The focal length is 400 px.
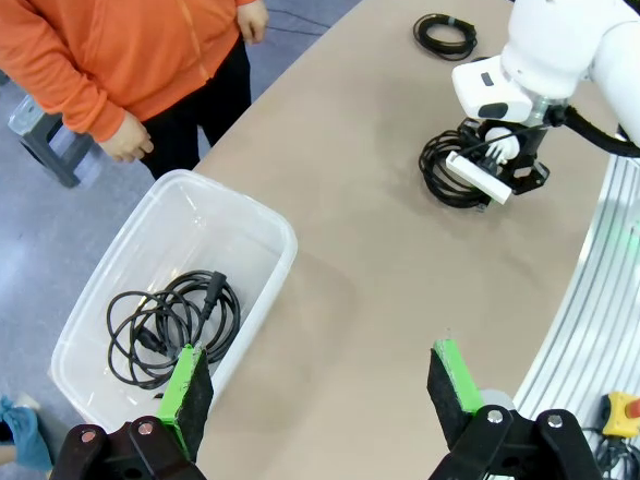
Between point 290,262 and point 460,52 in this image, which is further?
point 460,52

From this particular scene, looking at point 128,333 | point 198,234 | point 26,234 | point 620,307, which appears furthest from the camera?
point 26,234

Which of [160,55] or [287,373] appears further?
[160,55]

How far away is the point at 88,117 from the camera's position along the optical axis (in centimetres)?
60.6

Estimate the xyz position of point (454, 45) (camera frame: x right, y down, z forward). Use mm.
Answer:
(255, -373, 664)

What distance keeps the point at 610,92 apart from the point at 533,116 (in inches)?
3.70

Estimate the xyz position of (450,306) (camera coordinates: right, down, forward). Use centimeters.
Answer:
(18.1, 9.1, 52.2)

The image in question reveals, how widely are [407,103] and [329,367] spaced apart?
0.451m

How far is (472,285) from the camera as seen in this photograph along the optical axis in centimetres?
53.0

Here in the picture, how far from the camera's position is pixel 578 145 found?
603 millimetres

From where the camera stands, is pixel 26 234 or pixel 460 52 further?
pixel 26 234

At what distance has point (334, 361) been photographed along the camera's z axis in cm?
50.6

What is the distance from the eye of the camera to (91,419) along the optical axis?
37.9 centimetres

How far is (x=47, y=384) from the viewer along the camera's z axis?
1.389m

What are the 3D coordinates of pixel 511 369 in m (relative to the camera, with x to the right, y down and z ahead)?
(0.266, 0.177, 0.483)

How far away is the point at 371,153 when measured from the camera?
2.016 ft

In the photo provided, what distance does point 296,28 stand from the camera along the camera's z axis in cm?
196.1

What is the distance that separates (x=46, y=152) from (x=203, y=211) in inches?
57.39

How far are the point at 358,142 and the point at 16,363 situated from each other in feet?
6.113

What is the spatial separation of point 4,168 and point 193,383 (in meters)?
2.593

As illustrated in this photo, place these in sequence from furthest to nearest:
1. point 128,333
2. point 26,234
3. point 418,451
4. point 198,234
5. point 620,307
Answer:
point 26,234
point 620,307
point 198,234
point 128,333
point 418,451

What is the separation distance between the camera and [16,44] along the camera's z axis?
43.3 cm

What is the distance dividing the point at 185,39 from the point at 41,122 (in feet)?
3.923
